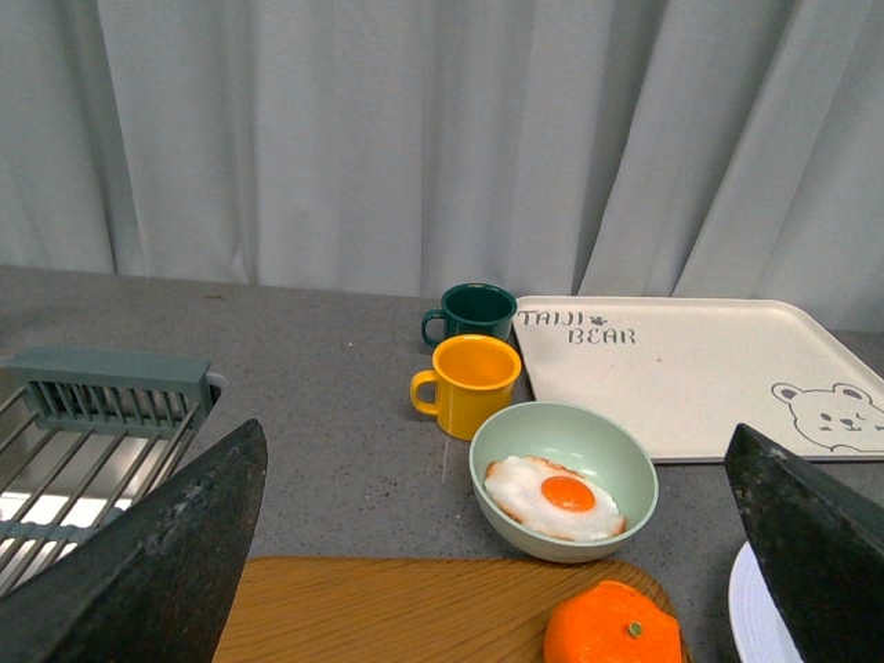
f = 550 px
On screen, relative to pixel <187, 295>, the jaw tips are lower.
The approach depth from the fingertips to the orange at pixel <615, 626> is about 9.4 cm.
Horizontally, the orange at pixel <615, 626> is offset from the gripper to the right.
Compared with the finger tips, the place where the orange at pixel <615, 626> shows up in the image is lower.
